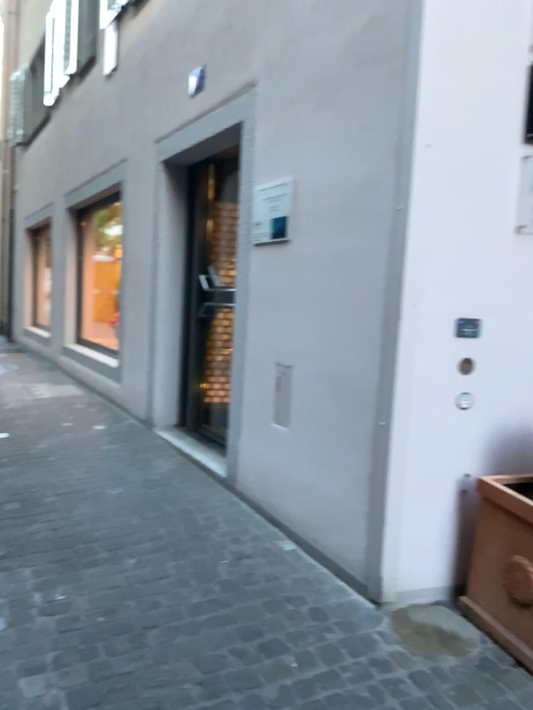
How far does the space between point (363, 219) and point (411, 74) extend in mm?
561

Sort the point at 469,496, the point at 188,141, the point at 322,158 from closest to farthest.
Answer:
the point at 469,496 → the point at 322,158 → the point at 188,141

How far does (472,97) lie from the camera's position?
2230 mm

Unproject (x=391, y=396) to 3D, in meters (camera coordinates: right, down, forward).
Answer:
(0.48, 0.19, 2.28)

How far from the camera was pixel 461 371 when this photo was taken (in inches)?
92.2

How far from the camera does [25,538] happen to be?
9.05 feet

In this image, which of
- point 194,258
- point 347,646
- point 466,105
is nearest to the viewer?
point 347,646

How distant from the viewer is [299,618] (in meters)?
2.24

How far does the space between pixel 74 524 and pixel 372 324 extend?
5.73 ft

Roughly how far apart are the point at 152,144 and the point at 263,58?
1.76 meters

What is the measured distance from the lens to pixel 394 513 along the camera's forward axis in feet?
7.56

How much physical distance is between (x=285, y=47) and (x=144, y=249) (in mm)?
2295

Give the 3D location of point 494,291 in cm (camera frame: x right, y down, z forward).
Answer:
(91, -22, 236)

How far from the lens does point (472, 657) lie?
2.06m

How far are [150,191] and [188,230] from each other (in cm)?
53

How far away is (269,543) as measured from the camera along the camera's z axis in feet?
9.24

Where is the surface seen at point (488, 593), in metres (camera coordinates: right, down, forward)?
(0.84, 0.93, 2.24)

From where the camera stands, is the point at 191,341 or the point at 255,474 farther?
the point at 191,341

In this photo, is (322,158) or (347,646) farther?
(322,158)

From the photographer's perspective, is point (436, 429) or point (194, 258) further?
point (194, 258)

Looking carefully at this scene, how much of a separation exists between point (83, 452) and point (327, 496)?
2054 millimetres

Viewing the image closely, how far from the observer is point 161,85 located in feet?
15.3

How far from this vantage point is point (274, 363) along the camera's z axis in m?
3.12
